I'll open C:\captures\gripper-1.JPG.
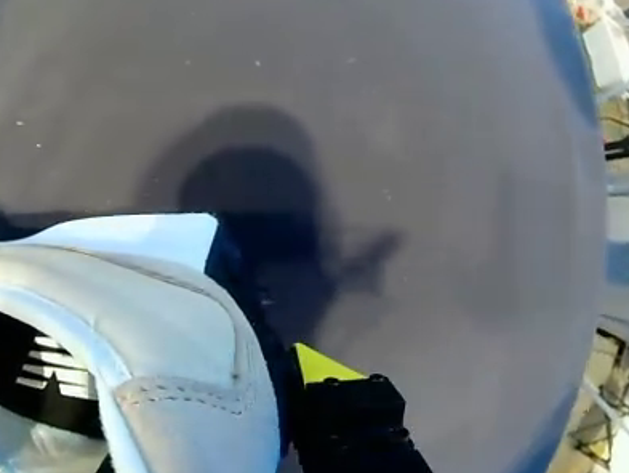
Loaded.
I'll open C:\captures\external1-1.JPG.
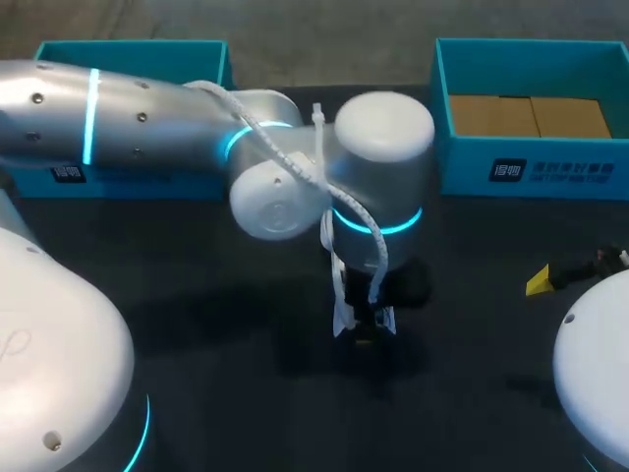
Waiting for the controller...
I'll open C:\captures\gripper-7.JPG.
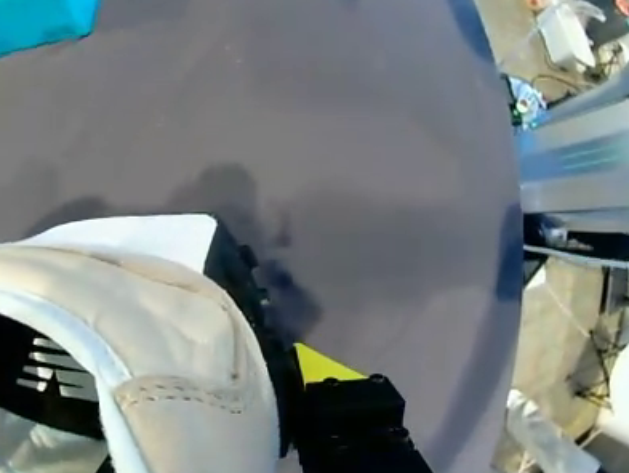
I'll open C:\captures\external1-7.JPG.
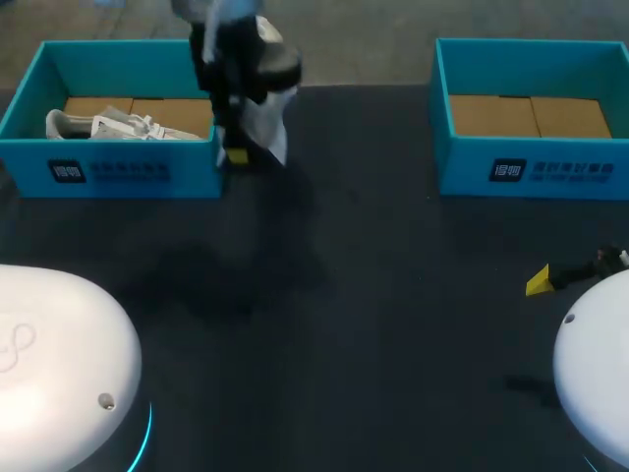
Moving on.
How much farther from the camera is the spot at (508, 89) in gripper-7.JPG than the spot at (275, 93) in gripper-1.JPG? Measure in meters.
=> 0.849
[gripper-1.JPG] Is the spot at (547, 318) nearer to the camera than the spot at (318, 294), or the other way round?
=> spot at (318, 294)
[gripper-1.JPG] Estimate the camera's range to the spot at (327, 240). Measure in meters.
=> 0.173
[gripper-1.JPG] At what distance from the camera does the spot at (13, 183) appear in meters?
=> 0.134
